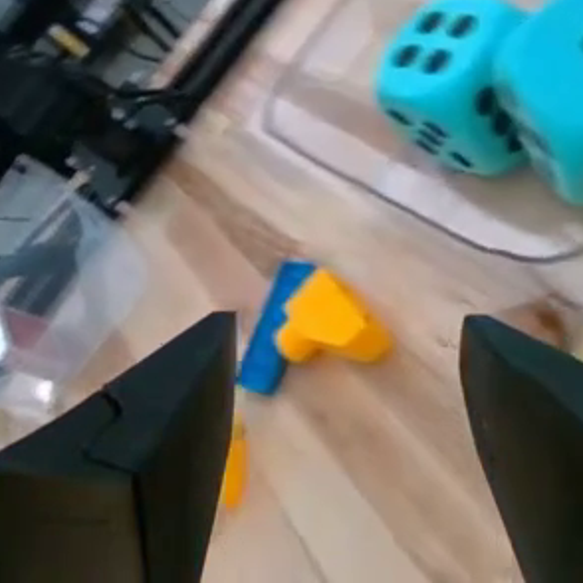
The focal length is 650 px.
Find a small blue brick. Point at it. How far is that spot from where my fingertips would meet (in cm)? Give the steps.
Where the fingertips would meet: pixel (353, 339), depth ≈ 10.9 cm
Small blue brick: pixel (260, 373), depth ≈ 43.7 cm
Forward = object depth − fingertip depth = 43.7 − 10.9 = 32.8 cm
Right of the fingertips ≈ -3.1 cm
Down from the fingertips ≈ 7.9 cm
Distance = √(forward² + right² + down²) = √(32.8² + (-3.1)² + 7.9²) = 33.9 cm
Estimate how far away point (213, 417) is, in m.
0.087
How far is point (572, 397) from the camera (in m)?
0.074
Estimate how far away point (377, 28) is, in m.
0.573
